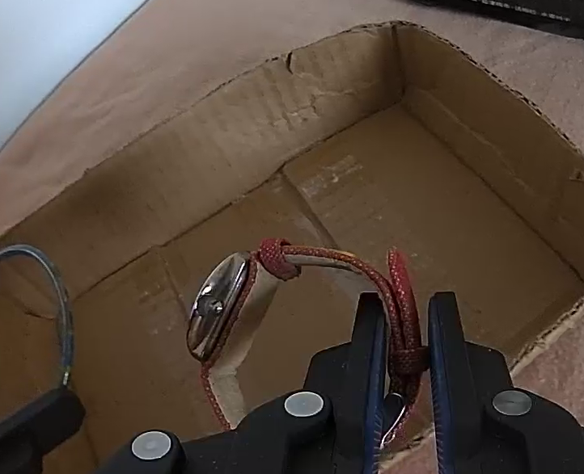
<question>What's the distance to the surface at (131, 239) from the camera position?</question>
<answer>approx. 10.1 inches</answer>
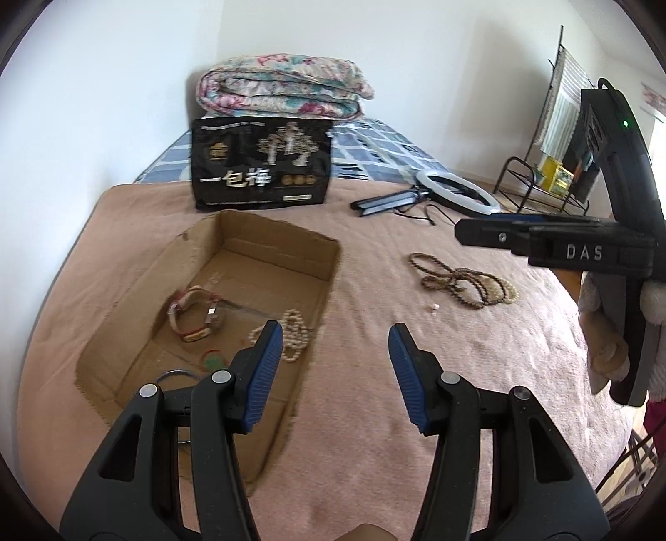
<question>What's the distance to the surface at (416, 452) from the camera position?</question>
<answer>approx. 6.8 inches</answer>
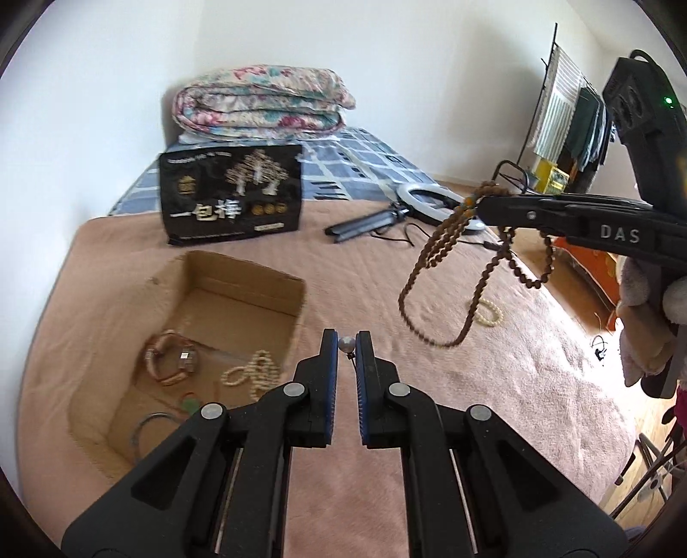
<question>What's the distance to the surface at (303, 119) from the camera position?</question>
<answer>approx. 37.1 inches</answer>
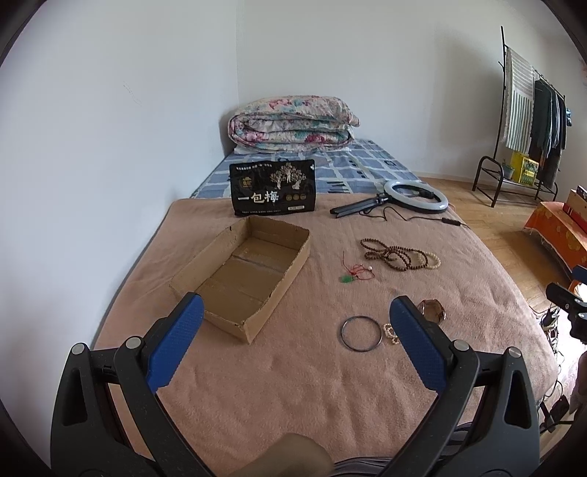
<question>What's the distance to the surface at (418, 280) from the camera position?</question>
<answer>approx. 16.3 inches</answer>
